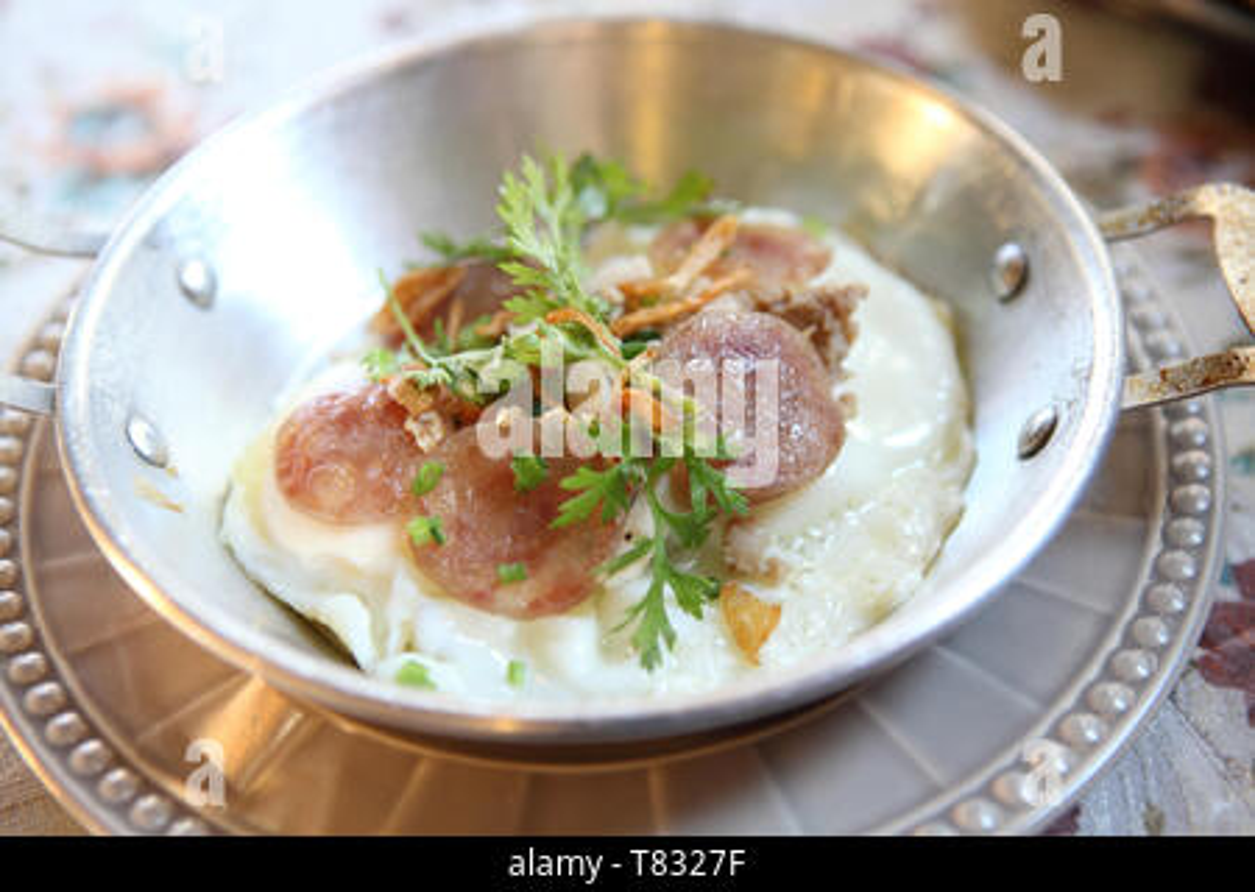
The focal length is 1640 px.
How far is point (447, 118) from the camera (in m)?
0.289
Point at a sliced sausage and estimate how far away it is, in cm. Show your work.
Location: (508, 533)
Opposite edges: (430, 458), (589, 592)
Apparent size = √((589 - 430)² + (592 - 458)²) = 208 px
True size ≈ 2.9 cm
Depth = focal length · true size / apparent size = 1640 · 2.9 / 208 = 22.9 cm
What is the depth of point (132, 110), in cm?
34.2
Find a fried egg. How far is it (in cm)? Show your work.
Location: (768, 547)
Opposite edges: (294, 609), (969, 452)
Apparent size = √((969 - 294)² + (609 - 452)²) = 693 px
True size ≈ 9.7 cm
Depth = focal length · true size / apparent size = 1640 · 9.7 / 693 = 23.0 cm
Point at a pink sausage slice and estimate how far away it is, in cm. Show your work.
Location: (782, 413)
Opposite edges: (706, 310), (818, 475)
Apparent size = √((818 - 706)² + (475 - 310)²) = 199 px
True size ≈ 2.8 cm
Depth = focal length · true size / apparent size = 1640 · 2.8 / 199 = 23.1 cm
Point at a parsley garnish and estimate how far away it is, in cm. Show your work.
Location: (578, 333)
Opposite edges: (522, 160), (662, 656)
Apparent size = √((662 - 522)² + (656 - 160)²) = 515 px
True size ≈ 7.5 cm
Depth = focal length · true size / apparent size = 1640 · 7.5 / 515 = 23.9 cm
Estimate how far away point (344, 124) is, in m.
0.278
